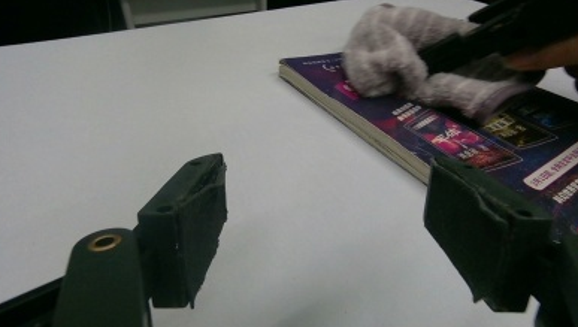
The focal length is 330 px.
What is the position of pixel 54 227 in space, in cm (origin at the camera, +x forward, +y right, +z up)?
(15.7, -11.3, -3.1)

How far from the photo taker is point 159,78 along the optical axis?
280 millimetres

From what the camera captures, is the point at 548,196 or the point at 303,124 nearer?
the point at 548,196

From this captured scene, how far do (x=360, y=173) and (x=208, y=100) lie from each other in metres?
0.134

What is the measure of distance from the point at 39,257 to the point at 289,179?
123mm

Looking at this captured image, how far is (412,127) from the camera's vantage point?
22.1 centimetres

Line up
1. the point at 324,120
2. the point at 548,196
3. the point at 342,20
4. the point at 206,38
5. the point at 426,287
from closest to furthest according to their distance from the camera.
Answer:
the point at 426,287 → the point at 548,196 → the point at 324,120 → the point at 206,38 → the point at 342,20

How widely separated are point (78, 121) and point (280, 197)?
157 millimetres

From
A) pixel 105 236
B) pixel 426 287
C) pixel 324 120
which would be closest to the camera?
pixel 105 236

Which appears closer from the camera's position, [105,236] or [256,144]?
[105,236]

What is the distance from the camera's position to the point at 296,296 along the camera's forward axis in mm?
135

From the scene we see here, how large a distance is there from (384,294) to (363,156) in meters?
0.094

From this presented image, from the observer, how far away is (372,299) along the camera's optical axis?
135mm

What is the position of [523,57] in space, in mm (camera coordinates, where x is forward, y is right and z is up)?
(201, 150, 68)

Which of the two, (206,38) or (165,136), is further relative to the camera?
(206,38)

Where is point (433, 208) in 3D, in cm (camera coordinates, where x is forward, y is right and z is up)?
(9.5, 4.3, -1.3)

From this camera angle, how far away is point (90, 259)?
6.3cm

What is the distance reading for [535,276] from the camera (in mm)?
67

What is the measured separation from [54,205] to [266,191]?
4.30 inches

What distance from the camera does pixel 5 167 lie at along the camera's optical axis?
0.187 m

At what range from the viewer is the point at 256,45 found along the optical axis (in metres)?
0.348

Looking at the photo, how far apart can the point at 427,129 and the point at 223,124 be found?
14.3cm

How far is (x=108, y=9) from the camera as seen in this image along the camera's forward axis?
4.834 feet
